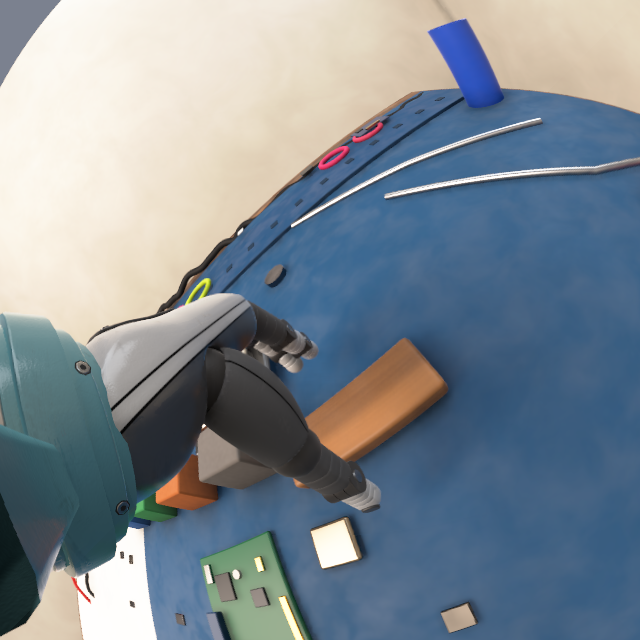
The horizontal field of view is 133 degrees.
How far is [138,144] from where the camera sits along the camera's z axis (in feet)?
2.95

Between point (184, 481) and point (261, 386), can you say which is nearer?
point (261, 386)

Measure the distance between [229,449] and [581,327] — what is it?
0.27 metres

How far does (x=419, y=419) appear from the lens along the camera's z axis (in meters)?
0.17

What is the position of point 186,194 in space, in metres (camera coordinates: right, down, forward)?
(-0.649, -0.611, 1.135)

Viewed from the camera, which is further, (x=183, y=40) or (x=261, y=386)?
(x=183, y=40)

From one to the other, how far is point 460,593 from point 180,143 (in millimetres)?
1500

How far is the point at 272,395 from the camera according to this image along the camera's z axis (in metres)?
0.09

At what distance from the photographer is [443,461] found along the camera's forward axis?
142 mm

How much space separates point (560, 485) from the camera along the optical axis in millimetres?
88

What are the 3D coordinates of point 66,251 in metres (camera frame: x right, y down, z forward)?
(-1.423, -0.385, 1.045)

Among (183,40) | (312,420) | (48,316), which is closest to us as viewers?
(312,420)

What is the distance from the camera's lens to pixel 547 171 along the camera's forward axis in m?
0.18

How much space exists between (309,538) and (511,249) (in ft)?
0.91

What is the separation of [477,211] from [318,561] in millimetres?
330

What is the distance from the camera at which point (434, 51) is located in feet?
2.93

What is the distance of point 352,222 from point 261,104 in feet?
3.60

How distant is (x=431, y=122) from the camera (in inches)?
15.19

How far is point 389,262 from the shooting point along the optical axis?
0.874ft

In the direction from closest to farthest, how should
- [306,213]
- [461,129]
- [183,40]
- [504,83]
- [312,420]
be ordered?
[312,420] → [461,129] → [306,213] → [183,40] → [504,83]

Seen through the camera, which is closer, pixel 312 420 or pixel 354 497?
pixel 354 497

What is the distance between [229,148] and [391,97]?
34.02 inches

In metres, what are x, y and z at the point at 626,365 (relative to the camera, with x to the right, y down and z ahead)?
(0.182, 0.027, 0.088)
